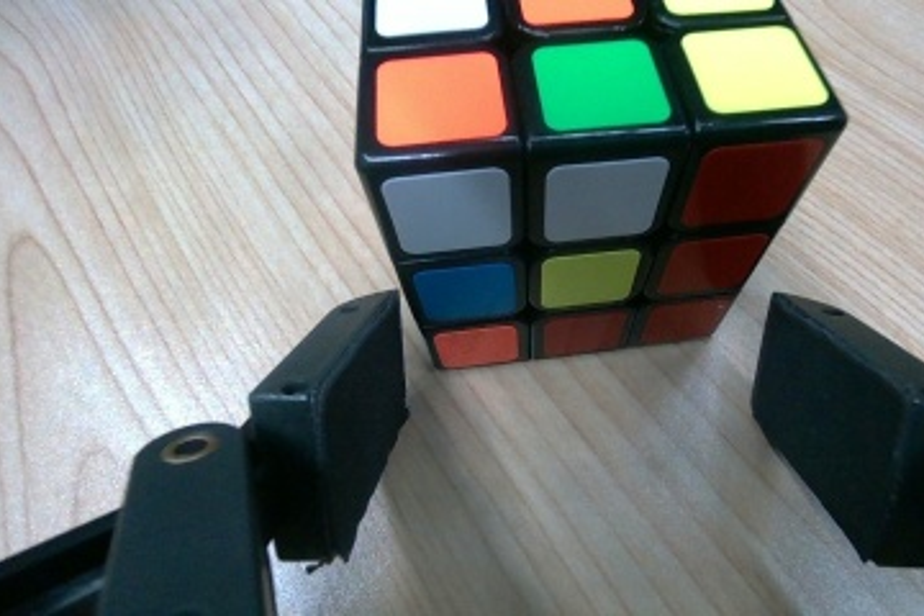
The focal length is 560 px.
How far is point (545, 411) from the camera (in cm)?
10.3
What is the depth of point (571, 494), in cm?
9.6
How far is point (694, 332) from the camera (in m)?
0.106
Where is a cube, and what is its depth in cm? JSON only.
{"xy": [596, 134], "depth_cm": 5.4}
